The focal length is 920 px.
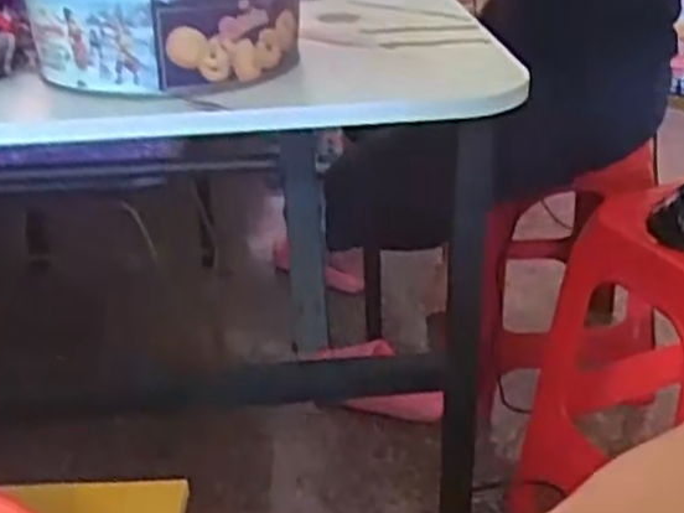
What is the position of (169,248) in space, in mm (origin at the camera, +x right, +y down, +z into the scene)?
(-345, -16, 1856)

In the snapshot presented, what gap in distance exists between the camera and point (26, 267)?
1850 millimetres

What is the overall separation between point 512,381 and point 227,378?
0.87m

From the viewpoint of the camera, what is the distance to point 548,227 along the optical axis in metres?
1.65

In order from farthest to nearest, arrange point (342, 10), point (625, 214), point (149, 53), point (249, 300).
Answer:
point (249, 300) → point (625, 214) → point (342, 10) → point (149, 53)

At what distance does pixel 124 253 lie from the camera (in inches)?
72.83

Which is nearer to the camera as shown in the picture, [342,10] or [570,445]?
[342,10]

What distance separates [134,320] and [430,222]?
982 millimetres

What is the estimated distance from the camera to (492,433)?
1.41 meters

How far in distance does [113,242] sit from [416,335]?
643mm

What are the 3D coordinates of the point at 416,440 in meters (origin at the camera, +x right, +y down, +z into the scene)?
(0.111, 0.271, 1.356)

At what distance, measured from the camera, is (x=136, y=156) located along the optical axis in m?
0.75

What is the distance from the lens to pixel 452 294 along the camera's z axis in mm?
1335

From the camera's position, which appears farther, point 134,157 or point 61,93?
point 134,157

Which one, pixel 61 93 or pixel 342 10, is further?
pixel 342 10

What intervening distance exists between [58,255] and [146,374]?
1.194 ft

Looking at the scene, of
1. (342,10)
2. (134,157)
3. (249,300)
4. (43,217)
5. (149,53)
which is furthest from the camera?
(249,300)

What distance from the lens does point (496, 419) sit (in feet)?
4.62

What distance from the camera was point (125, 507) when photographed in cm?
53.4

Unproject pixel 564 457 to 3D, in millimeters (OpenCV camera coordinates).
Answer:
(283, 256, 1160)

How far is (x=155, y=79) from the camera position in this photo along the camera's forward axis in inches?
24.21

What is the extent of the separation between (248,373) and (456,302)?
2.789 ft

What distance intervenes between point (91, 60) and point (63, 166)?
0.18 meters
